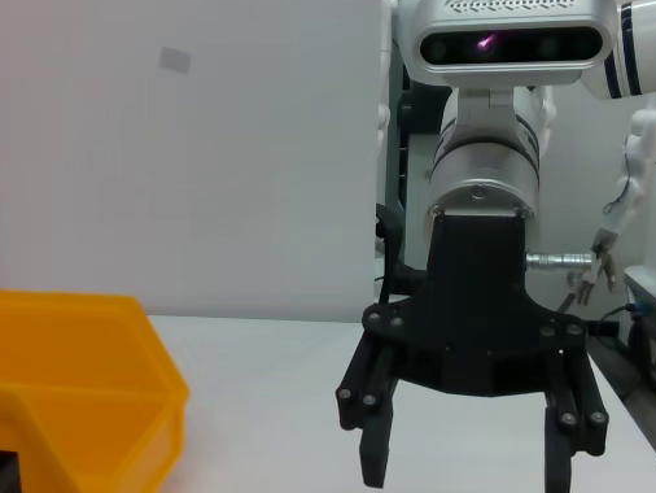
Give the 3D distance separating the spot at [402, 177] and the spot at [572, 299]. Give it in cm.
about 74.9cm
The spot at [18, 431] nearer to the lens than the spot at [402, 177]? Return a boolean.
true
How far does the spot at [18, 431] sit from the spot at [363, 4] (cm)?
about 53.4cm
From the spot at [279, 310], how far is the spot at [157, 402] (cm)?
about 34.6cm
